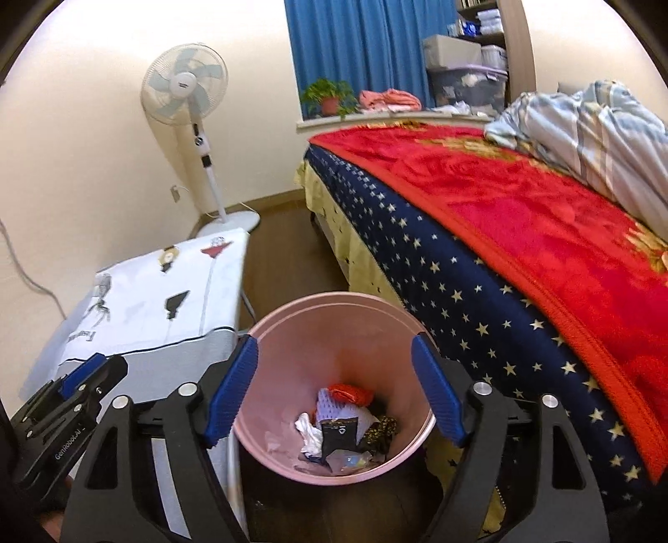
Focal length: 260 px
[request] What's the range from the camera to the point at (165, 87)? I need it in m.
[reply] Estimated at 0.744 metres.
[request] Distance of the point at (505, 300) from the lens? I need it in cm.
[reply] Around 15.9 centimetres.
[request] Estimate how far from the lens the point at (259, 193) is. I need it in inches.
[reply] I'd say 60.1 inches.
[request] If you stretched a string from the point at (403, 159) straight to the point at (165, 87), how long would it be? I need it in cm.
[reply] Around 116.2 centimetres, point to point.
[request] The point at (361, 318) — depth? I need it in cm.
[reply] I'd estimate 35.8 centimetres.
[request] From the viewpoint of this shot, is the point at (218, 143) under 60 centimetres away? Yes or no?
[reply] No.
